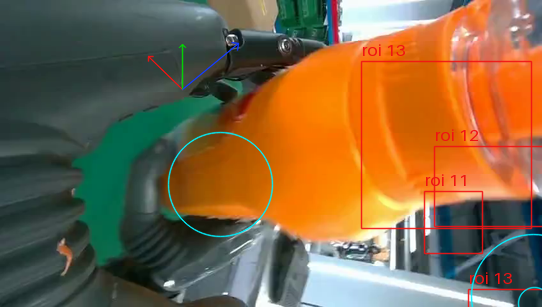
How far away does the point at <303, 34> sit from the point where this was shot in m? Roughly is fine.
approx. 3.2 m
